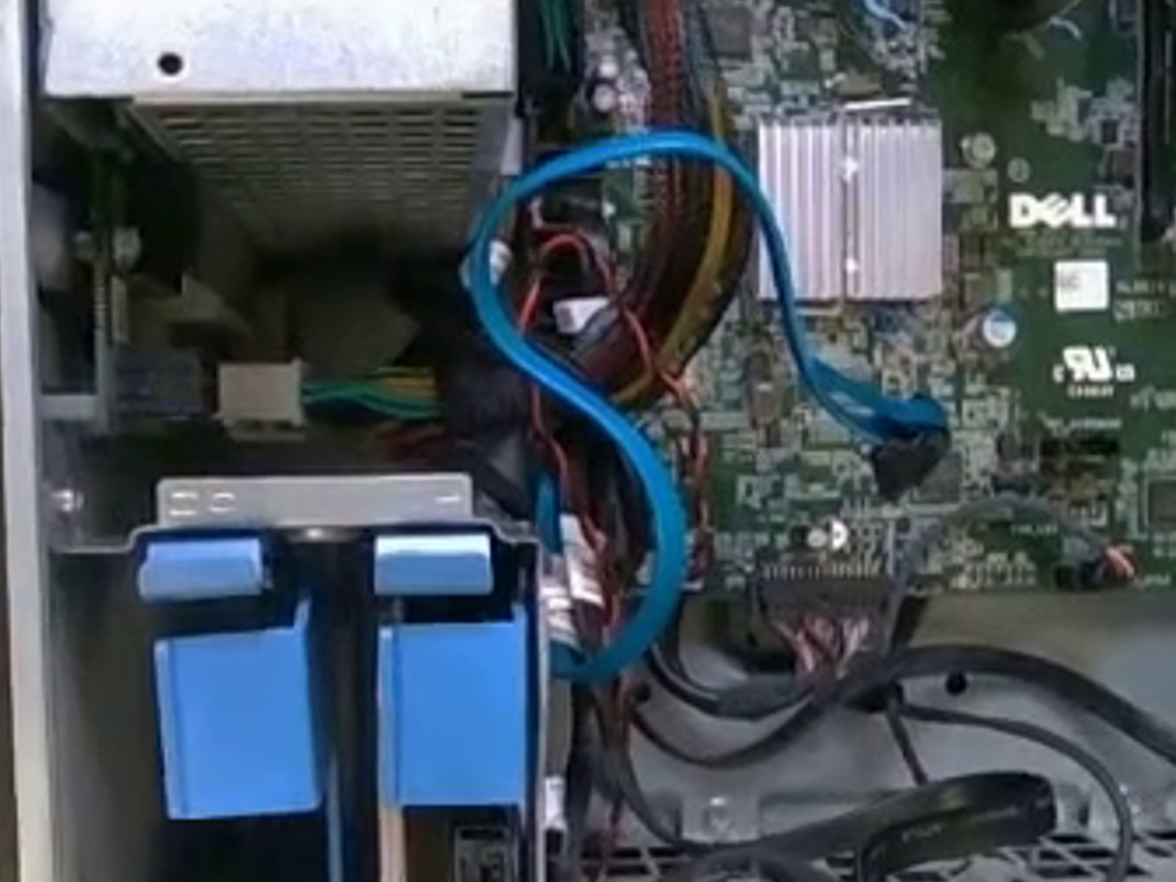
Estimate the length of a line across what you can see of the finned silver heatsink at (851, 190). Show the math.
Actual size ≈ 4.5 cm
Opposite edges: (848, 109), (855, 298)
Apparent size = √((855 - 848)² + (298 - 109)²) = 189 px
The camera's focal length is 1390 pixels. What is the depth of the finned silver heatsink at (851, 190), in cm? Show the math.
Depth = focal length × actual size / apparent size = 1390 × 4.5 / 189 = 33.1 cm
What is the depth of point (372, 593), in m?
0.212
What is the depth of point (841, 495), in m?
0.339
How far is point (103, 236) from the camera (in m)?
0.209
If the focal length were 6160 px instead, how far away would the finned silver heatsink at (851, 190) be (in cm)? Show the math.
Depth = focal length × actual size / apparent size = 6160 × 4.5 / 189 = 146.7 cm
